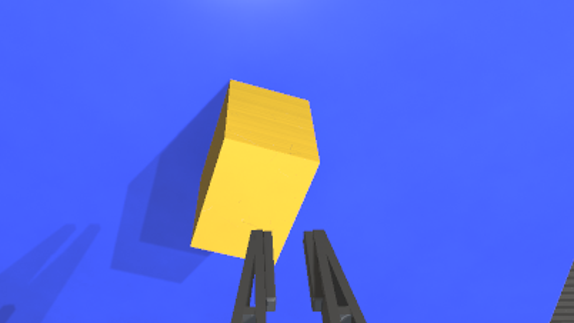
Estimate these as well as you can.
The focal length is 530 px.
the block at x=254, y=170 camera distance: 258 millimetres
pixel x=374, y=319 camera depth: 420 millimetres
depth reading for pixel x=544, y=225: 373 millimetres
